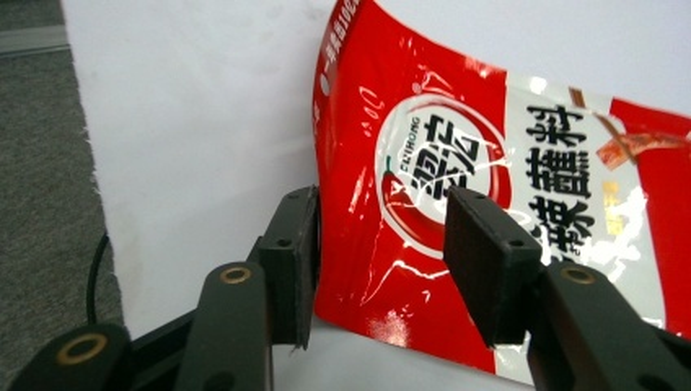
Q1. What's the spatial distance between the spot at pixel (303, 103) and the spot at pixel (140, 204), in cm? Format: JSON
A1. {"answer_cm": 8.2}

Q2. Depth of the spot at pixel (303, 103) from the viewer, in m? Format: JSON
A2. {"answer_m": 0.168}

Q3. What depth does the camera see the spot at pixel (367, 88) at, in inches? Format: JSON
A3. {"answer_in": 6.4}

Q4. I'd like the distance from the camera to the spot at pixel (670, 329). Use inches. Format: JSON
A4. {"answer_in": 4.9}

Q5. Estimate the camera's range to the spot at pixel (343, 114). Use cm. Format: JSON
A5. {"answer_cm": 15.1}

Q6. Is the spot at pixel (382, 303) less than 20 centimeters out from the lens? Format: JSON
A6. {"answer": true}

